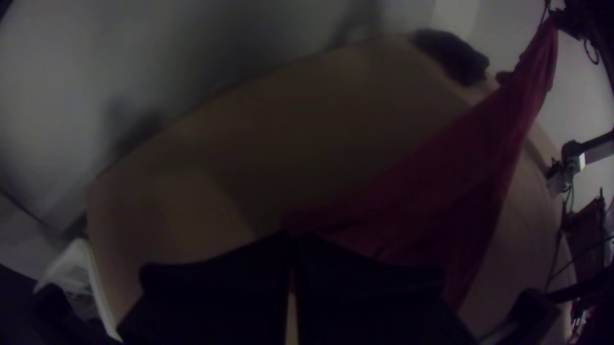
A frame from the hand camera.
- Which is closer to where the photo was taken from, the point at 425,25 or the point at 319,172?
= point at 319,172
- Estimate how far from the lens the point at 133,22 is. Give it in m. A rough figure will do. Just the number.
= 0.27
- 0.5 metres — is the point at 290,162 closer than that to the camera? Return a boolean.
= true
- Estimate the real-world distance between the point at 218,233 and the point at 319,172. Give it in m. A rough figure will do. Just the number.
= 0.17
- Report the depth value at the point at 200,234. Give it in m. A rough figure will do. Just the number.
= 0.28
